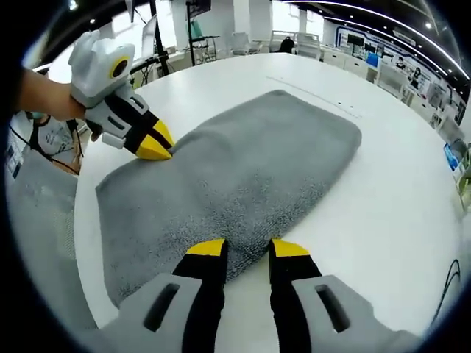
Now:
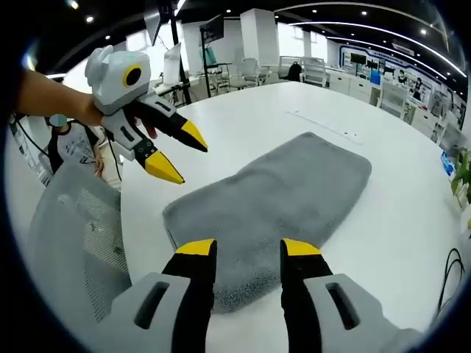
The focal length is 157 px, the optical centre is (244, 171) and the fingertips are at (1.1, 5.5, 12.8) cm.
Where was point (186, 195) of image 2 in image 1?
[123, 165]
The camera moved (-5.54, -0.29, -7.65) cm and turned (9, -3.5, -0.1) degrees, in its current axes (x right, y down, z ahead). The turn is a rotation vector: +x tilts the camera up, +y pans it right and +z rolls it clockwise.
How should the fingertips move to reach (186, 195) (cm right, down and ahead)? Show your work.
In image 1: (123, 165)
Lens distortion: too large to triangulate
Estimated depth ≈ 24.4 cm
Right of the camera ≈ -9.5 cm
Down from the camera ≈ 3.9 cm
Offset = (right, down, depth) - fingertips = (-9.5, 3.9, 24.4) - (1.1, 5.5, 12.8) = (-10.6, -1.6, 11.6) cm
Would closing now pinch that exact spot? no
